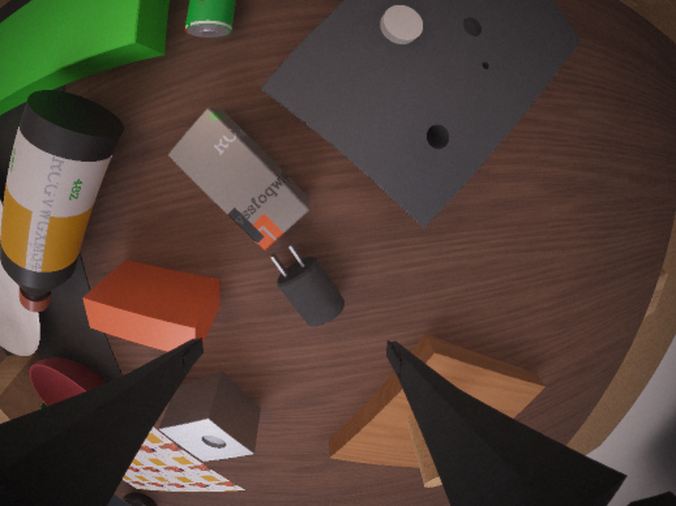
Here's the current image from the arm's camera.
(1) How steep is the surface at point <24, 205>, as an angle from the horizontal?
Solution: 15 deg.
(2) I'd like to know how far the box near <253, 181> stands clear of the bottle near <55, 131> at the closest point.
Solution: 1.4 in.
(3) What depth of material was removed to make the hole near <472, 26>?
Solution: 0.2 in.
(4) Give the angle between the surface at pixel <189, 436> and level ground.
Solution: 0 deg.
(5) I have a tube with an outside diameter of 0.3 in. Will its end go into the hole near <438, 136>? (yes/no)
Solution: Yes.
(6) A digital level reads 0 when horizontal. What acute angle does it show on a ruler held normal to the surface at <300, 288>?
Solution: 89 deg.
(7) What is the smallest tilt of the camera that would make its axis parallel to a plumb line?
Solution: 24 deg.
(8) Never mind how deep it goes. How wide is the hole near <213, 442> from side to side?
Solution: 0.8 in.
